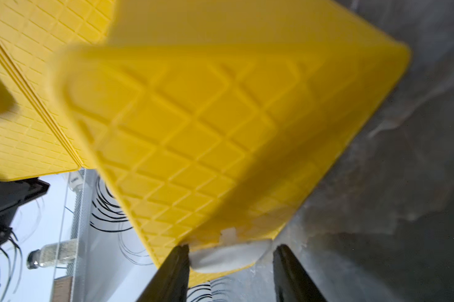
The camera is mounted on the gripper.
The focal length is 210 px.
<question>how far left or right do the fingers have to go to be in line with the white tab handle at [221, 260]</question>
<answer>Left: 0.5 cm.</answer>
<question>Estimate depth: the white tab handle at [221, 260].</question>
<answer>About 9.7 cm.</answer>
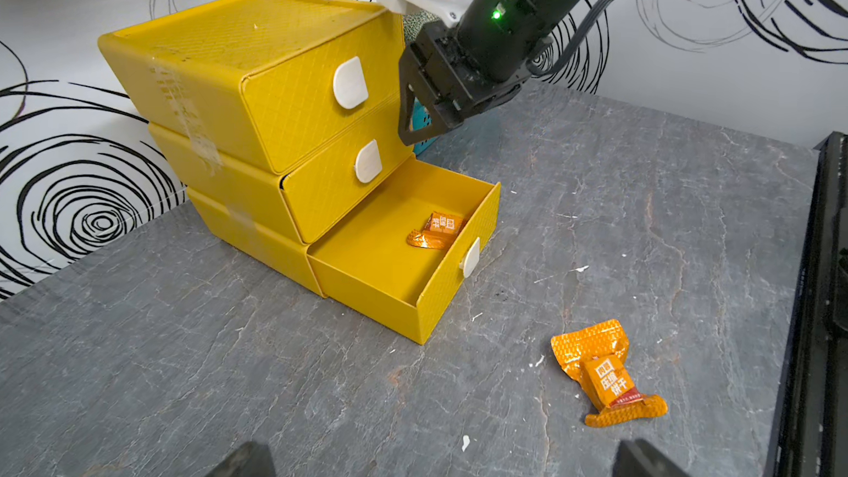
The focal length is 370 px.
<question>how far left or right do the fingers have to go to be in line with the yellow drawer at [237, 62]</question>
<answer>Left: 15.3 cm.</answer>
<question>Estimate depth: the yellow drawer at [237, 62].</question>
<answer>About 27.7 cm.</answer>
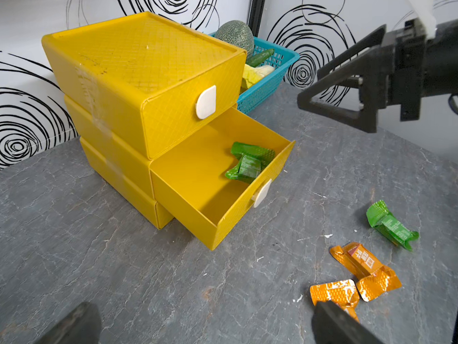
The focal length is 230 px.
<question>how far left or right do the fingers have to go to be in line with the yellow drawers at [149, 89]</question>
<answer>Left: 5.8 cm.</answer>
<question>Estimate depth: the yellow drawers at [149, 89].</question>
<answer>About 23.9 cm.</answer>
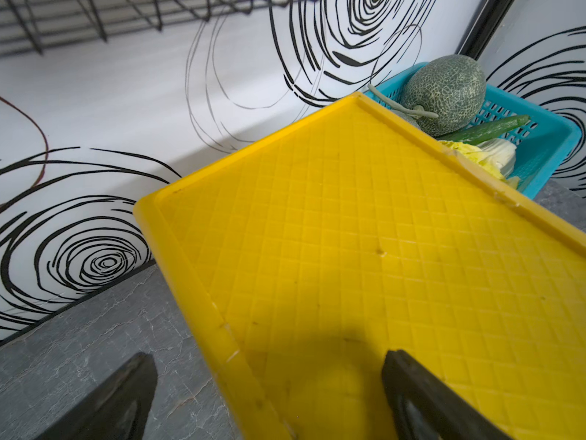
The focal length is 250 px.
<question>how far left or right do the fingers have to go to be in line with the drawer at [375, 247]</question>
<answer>Right: 5.5 cm.</answer>
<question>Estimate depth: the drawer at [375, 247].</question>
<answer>About 12.6 cm.</answer>
